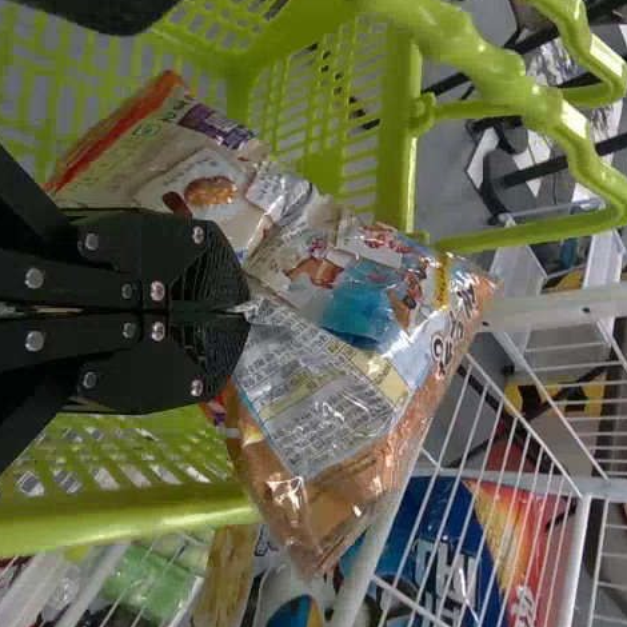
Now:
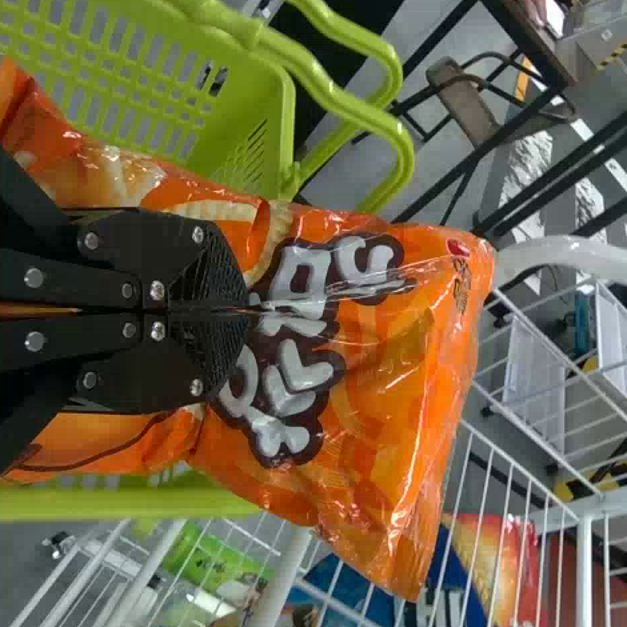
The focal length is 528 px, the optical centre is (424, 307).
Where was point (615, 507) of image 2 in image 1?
[618, 495]
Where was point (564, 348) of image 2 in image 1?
[547, 258]
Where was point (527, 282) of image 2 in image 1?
[528, 183]
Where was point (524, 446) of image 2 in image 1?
[489, 345]
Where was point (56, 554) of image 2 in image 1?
hidden
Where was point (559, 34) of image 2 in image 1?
out of view
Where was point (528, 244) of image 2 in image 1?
out of view
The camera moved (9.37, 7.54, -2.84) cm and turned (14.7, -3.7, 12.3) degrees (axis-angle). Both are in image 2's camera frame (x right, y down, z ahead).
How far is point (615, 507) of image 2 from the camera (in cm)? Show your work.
In image 1: (618, 495)
Lens distortion: small
Corrected for the turn = (618, 495) rotated by (-14.7, 3.7, -12.3) degrees = (744, 614)
Parallax in x = 744 - 615 = 129 px
Pixels from centre = 744 - 424 = 320 px
Depth = (focal length * move right - pixels from centre * move ahead) / parallax = (528 * 9.37 - 320 * (-2.84)) / 129 = (4947.36 - (-908.8)) / 129 = 5856.16 / 129 = 45.4 cm
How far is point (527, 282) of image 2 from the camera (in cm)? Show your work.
In image 1: (528, 183)
Lens distortion: small
Corrected for the turn = (528, 183) rotated by (-14.7, 3.7, -12.3) degrees = (546, 297)
Parallax in x = 546 - 527 = 19 px
Pixels from centre = 546 - 424 = 122 px
Depth = (focal length * move right - pixels from centre * move ahead) / parallax = (528 * 9.37 - 122 * (-2.84)) / 19 = (4947.36 - (-346.48)) / 19 = 5293.84 / 19 = 278.6 cm
